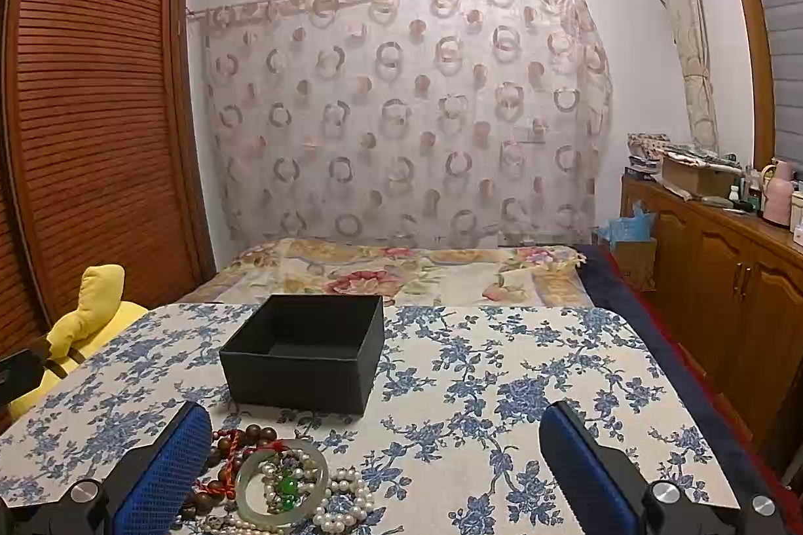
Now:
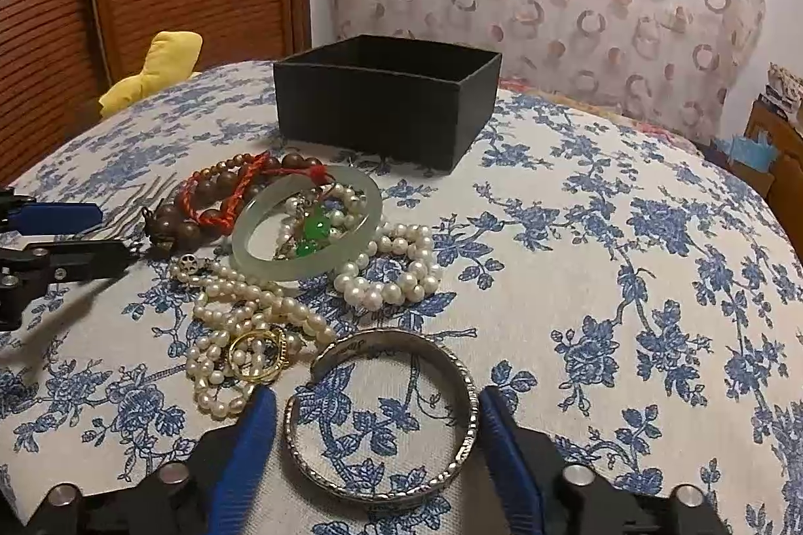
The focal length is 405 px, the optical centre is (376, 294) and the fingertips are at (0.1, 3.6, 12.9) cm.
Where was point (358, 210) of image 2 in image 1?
[311, 466]
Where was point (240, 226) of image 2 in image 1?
[239, 492]
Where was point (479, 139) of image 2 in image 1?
[378, 373]
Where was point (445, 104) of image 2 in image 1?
[349, 374]
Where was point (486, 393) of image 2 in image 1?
out of view
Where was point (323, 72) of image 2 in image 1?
[257, 360]
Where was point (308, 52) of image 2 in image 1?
[238, 334]
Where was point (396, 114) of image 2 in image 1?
[316, 385]
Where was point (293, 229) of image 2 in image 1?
[273, 488]
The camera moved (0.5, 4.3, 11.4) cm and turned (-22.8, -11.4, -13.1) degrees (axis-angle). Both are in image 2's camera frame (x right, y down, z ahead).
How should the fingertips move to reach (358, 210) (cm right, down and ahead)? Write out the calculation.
Same point in image 1: (311, 466)
Lens distortion: too large to triangulate
Estimated depth ≈ 18.6 cm
Right of the camera = (x - centre x) · depth / focal length = (358 - 376) · 18.6 / 405 = -0.8 cm
Down from the camera = (y - centre y) · depth / focal length = (210 - 294) · 18.6 / 405 = -3.9 cm
Offset = (right, down, depth) - fingertips = (-0.8, -3.9, 18.6) - (0.1, 3.6, 12.9) = (-0.9, -7.5, 5.7) cm
If I closed now, would that point be between the fingertips? no
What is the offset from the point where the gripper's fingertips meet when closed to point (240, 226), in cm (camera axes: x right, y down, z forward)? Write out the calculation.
Same point in image 1: (239, 492)
Lens distortion: too large to triangulate
Estimated depth ≈ 18.4 cm
Right of the camera ≈ -6.5 cm
Down from the camera ≈ -3.2 cm
Offset = (right, down, depth) - fingertips = (-6.5, -3.2, 18.4) - (0.1, 3.6, 12.9) = (-6.6, -6.8, 5.5) cm
If I closed now, would that point be between the fingertips? no
